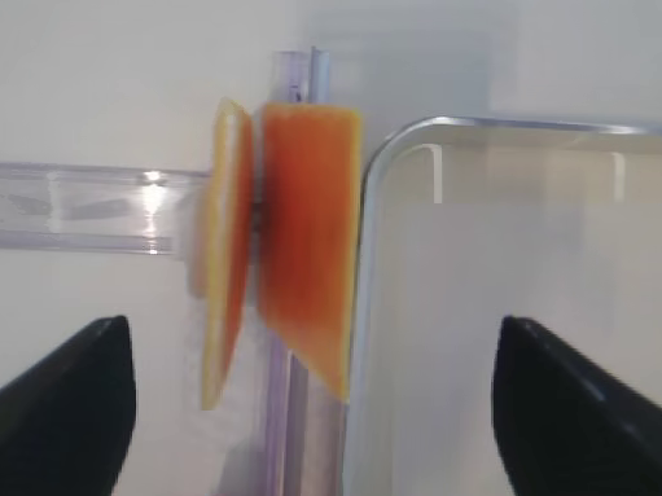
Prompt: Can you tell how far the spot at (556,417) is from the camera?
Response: approximately 9.6 centimetres

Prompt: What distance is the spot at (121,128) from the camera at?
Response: approximately 25.2 centimetres

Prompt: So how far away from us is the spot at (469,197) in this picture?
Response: approximately 27.0 centimetres

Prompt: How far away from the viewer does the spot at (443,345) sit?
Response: approximately 28.2 centimetres

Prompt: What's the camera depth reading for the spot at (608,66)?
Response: approximately 26.0 centimetres

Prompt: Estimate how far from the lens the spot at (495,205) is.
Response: approximately 27.2 centimetres

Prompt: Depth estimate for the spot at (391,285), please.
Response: approximately 27.6 centimetres

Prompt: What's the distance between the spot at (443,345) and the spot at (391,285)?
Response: approximately 3.5 centimetres

